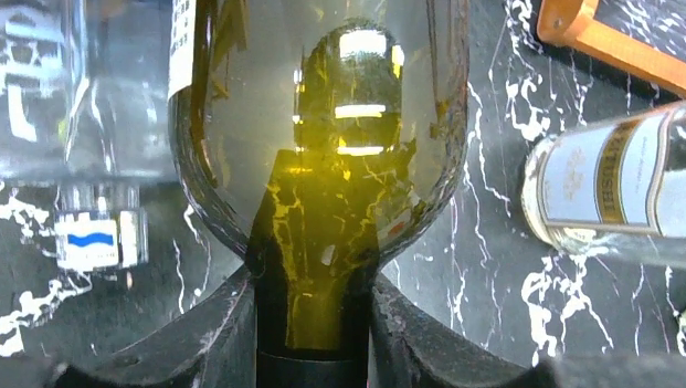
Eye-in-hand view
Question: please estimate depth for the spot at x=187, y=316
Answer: about 9.6 centimeters

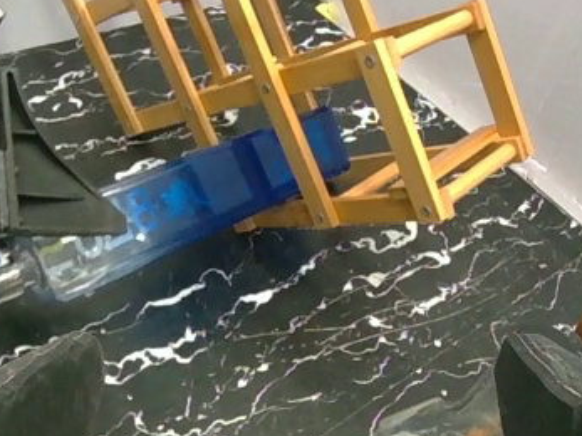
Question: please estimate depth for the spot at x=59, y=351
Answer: about 12.9 centimeters

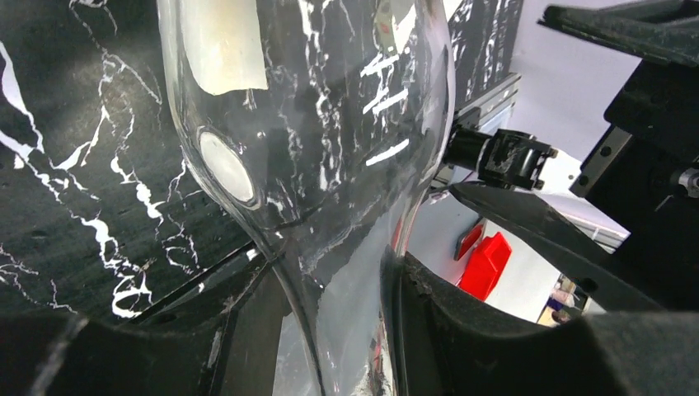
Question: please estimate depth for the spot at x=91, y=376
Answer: about 3.8 centimeters

